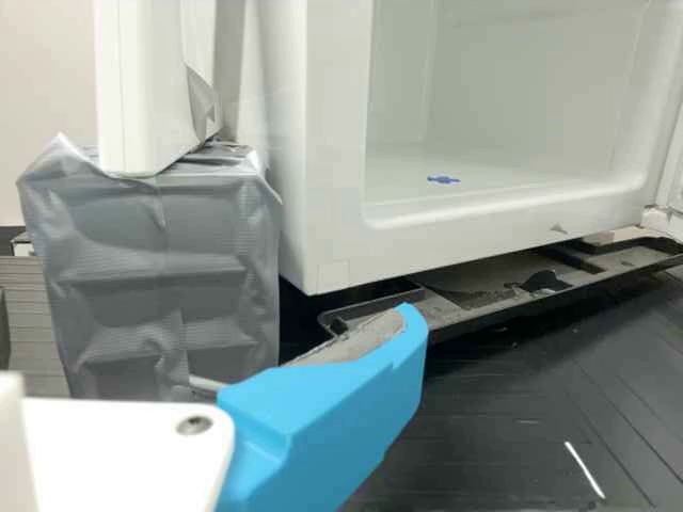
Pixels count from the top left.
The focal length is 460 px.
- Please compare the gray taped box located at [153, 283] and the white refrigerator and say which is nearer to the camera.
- the gray taped box
